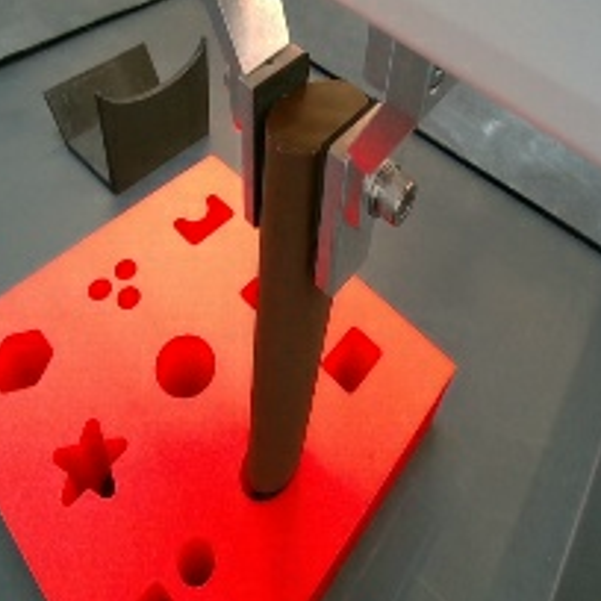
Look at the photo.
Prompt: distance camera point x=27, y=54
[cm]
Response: 53.5 centimetres

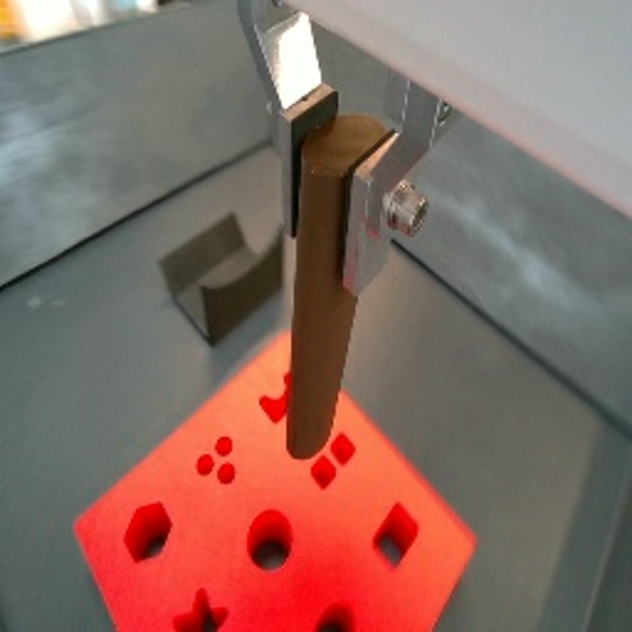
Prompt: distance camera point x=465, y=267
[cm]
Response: 53.1 centimetres

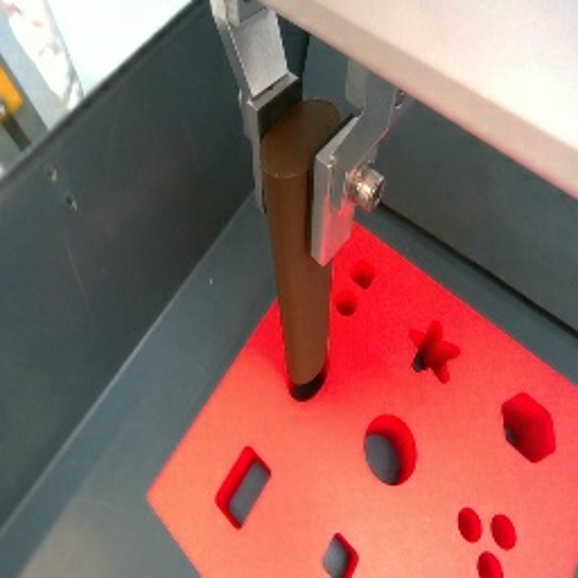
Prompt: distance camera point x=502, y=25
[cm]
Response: 6.2 centimetres

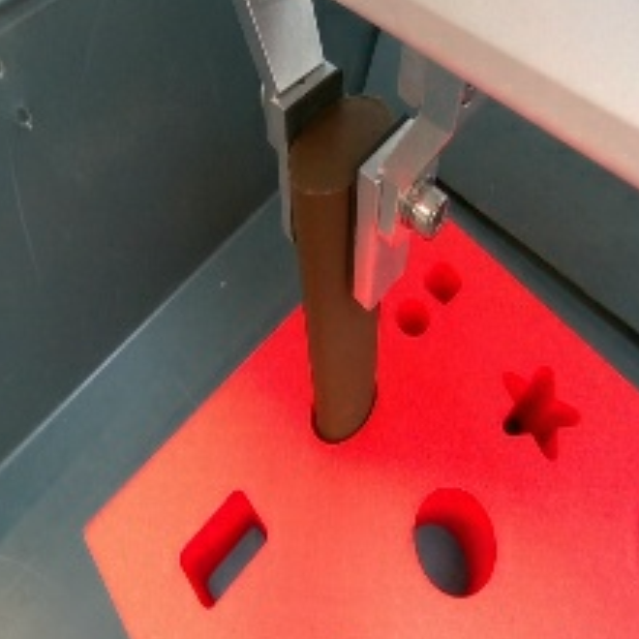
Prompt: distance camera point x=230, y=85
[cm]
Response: 30.8 centimetres

